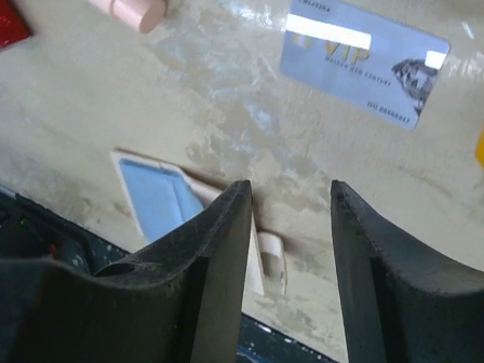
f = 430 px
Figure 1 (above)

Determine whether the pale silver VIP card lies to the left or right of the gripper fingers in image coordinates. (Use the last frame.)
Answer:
Right
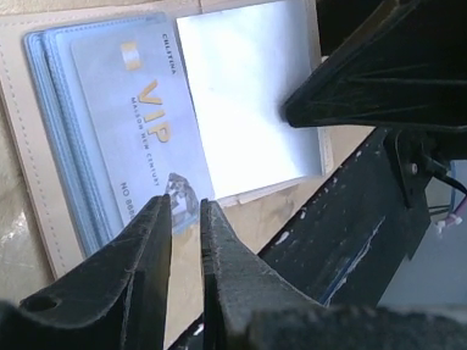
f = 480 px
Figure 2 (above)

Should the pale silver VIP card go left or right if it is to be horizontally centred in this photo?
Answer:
Right
